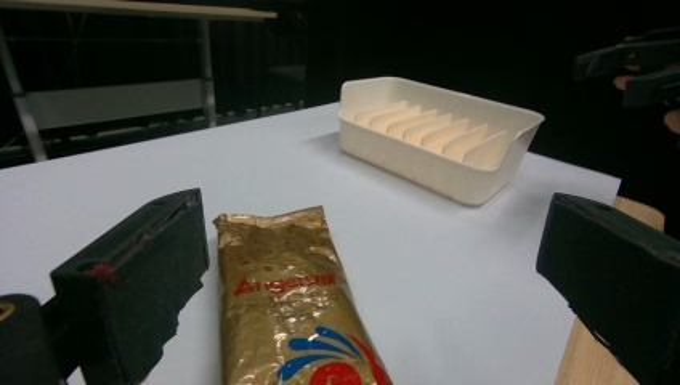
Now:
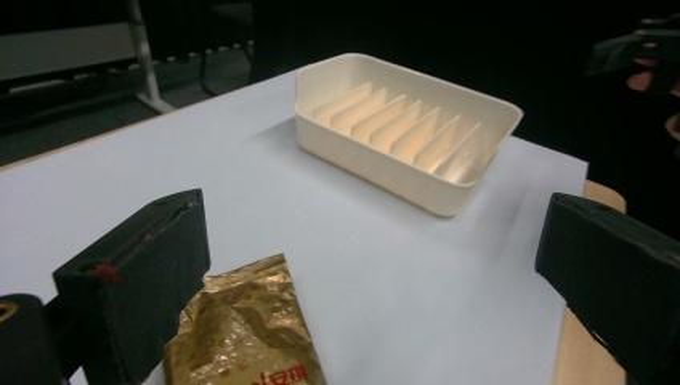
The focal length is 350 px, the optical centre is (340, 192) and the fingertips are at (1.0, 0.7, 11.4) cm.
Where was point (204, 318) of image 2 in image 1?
[253, 240]
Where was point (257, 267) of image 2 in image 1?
[298, 214]
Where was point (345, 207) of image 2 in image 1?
[379, 193]
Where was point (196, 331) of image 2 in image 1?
[246, 247]
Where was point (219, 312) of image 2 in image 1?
[266, 239]
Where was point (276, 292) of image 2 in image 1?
[314, 232]
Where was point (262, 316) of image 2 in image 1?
[302, 244]
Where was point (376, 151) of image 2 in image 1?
[407, 144]
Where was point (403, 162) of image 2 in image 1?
[431, 152]
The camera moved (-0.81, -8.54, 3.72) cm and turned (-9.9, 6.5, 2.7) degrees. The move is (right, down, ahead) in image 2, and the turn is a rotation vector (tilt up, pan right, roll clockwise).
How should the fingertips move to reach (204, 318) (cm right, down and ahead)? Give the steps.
Same point in image 1: (253, 240)
Lens distortion: small
Corrected for the turn = (253, 240) rotated by (9.9, -6.5, -2.7) degrees = (211, 185)
Shift in y = 185 − 318 = -133 px
Pixels from centre = 185 − 192 = -7 px
Depth = (focal length × move down − pixels from centre × move ahead) ÷ shift = (350 × (-8.54) − (-7) × 3.72) ÷ (-133) = (-2989 − (-26.04)) ÷ (-133) = -2962.96 ÷ (-133) = 22.3 cm
Right of the camera = (x − centre x) × depth ÷ focal length = (204 − 340) × 22.3 ÷ 350 = -8.7 cm
Down from the camera = (y − centre y) × depth ÷ focal length = (318 − 192) × 22.3 ÷ 350 = 8.0 cm
Offset = (right, down, depth) − fingertips = (-8.7, 8.0, 22.3) − (1.0, 0.7, 11.4) = (-9.7, 7.3, 10.9) cm
Between the fingers? no
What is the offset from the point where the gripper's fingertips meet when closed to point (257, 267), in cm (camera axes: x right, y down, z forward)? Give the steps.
Same point in image 1: (298, 214)
Lens distortion: small
Corrected for the turn = (298, 214) rotated by (9.9, -6.5, -2.7) degrees = (256, 156)
Shift in y = 156 − 267 = -111 px
Pixels from centre = 156 − 192 = -36 px
Depth = (focal length × move down − pixels from centre × move ahead) ÷ shift = (350 × (-8.54) − (-36) × 3.72) ÷ (-111) = (-2989 − (-133.92)) ÷ (-111) = -2855.08 ÷ (-111) = 25.7 cm
Right of the camera = (x − centre x) × depth ÷ focal length = (257 − 340) × 25.7 ÷ 350 = -6.1 cm
Down from the camera = (y − centre y) × depth ÷ focal length = (267 − 192) × 25.7 ÷ 350 = 5.5 cm
Offset = (right, down, depth) − fingertips = (-6.1, 5.5, 25.7) − (1.0, 0.7, 11.4) = (-7.1, 4.8, 14.3) cm
Between the fingers? no
